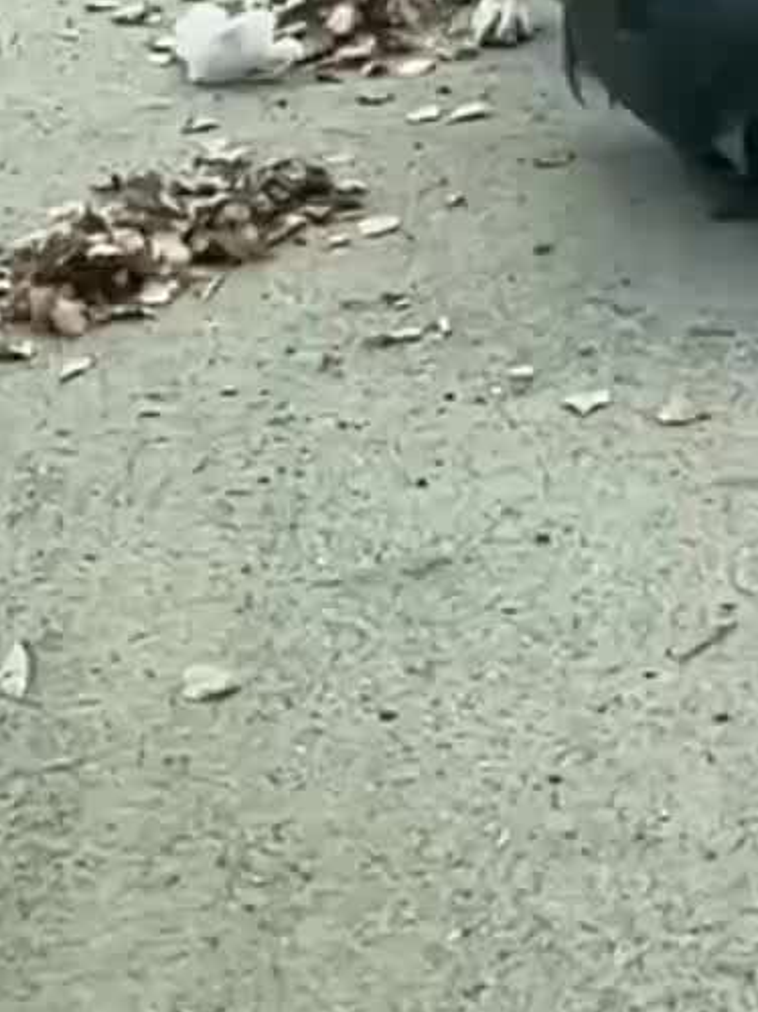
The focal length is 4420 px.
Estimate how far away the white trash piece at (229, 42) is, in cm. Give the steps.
Opposite edges: (170, 48), (304, 48)
Real span ≈ 21.1 cm
Apparent span = 304 − 170 = 134 px
Depth = focal length × real span ÷ apparent span = 4420 × 21.1 ÷ 134 = 696.0 cm
